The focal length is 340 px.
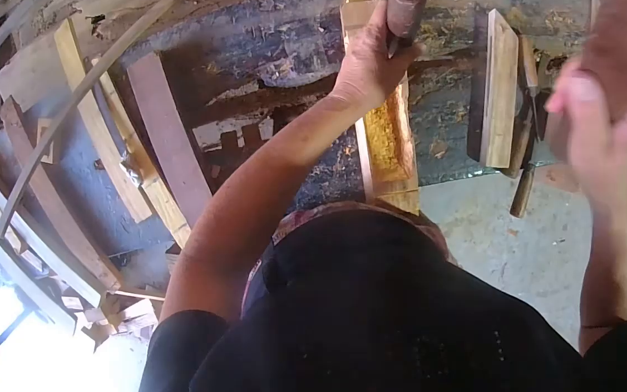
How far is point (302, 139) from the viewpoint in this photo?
313mm

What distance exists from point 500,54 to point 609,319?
0.453 metres

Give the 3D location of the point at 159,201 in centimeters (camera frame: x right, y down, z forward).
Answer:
(-29.6, 0.4, 60.6)

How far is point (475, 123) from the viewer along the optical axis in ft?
1.808

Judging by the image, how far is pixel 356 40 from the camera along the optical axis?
0.326 metres

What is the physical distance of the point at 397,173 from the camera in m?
0.543

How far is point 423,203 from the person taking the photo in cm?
126.5

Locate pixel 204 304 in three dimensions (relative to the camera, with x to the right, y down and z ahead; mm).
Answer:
(-88, 81, 250)

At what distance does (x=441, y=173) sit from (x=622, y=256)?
1.288 ft

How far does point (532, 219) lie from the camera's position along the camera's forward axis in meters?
1.268

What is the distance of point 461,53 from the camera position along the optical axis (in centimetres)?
55.7

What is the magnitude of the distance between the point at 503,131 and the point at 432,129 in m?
0.127

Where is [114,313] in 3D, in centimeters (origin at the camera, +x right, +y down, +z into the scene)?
(-101.9, 52.9, 142.7)

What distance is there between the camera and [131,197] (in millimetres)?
600

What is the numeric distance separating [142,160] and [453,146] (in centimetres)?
56.9

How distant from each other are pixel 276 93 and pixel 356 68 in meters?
0.447

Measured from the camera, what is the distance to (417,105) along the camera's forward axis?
0.556 meters
